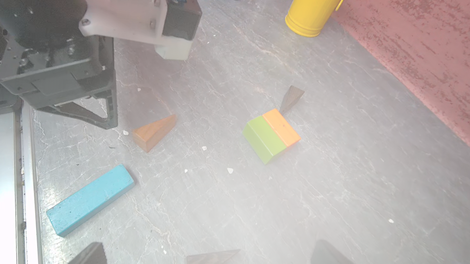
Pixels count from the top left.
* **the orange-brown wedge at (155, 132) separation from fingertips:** 0.211 meters
